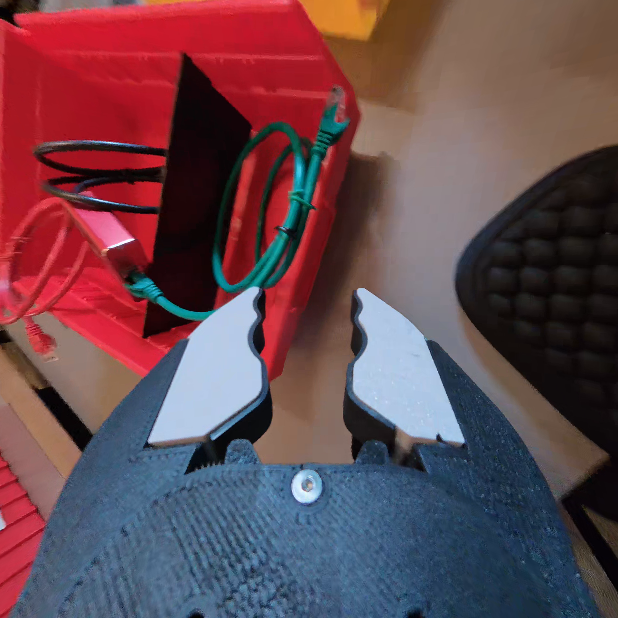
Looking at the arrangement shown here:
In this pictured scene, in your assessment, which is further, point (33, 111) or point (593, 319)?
point (33, 111)

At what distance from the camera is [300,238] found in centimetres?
15.1

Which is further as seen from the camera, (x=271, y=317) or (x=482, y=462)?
(x=271, y=317)

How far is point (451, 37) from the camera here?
17.2 cm

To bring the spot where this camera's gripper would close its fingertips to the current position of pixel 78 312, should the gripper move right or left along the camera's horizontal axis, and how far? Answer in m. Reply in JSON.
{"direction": "left", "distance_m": 0.209}

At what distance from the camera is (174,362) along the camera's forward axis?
82 millimetres

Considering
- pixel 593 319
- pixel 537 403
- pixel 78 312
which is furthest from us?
pixel 78 312

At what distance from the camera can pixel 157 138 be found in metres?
0.27

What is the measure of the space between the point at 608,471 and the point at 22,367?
793 mm

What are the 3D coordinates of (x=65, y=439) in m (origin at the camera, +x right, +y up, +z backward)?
(-0.361, -0.194, -0.384)

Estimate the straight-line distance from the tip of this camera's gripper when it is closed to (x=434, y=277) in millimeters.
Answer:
105

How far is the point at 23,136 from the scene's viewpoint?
22.6 cm

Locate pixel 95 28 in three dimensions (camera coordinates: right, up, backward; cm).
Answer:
(-13.9, 18.2, -16.9)

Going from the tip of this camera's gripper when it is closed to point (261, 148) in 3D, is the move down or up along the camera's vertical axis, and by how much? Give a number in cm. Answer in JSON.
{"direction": "up", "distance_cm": 12.8}

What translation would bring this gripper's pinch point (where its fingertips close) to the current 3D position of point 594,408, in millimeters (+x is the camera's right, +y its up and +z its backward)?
(163, -66, -4)

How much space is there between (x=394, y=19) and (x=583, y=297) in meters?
0.22

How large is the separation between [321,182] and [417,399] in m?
0.13

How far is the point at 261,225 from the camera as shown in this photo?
0.23 meters

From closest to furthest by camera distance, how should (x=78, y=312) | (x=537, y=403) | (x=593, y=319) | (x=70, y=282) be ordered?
(x=593, y=319) → (x=537, y=403) → (x=70, y=282) → (x=78, y=312)

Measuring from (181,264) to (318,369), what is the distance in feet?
0.49

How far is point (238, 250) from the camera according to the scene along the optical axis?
0.795ft

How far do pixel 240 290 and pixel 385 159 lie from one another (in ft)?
0.48

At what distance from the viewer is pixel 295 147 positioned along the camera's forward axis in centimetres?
15.4

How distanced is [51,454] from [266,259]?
45.6cm

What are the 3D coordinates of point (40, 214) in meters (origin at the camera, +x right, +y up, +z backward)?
(-0.210, 0.074, -0.203)

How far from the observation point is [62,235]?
0.20 m

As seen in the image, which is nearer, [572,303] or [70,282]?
[572,303]
